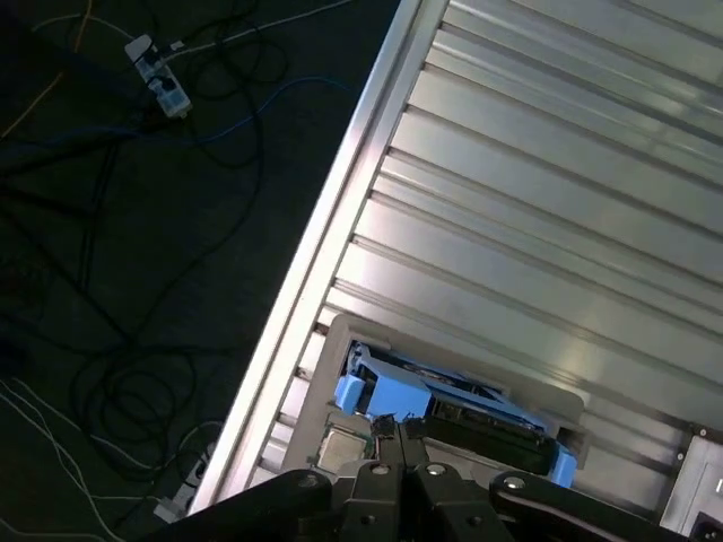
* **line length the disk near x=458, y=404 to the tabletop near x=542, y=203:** 9.0 inches.
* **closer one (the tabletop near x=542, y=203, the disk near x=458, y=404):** The disk.
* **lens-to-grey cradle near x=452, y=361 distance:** 14.3 inches.
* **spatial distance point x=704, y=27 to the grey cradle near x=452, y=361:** 14.3 inches.
